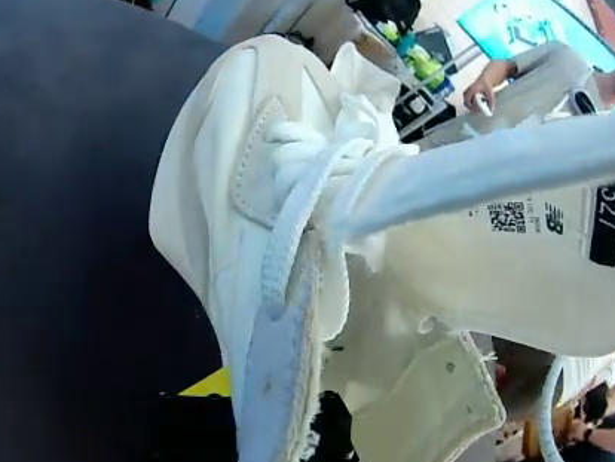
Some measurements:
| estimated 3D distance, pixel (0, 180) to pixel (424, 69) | 210 centimeters |
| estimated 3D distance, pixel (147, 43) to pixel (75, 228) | 26 centimeters |
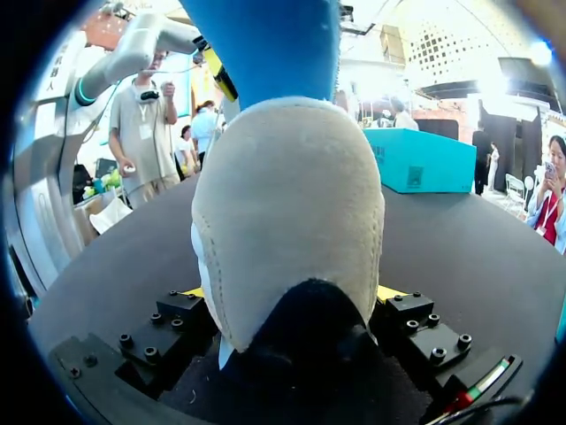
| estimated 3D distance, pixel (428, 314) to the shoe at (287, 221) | 8 centimeters |
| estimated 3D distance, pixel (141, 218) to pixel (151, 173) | 79 centimeters |
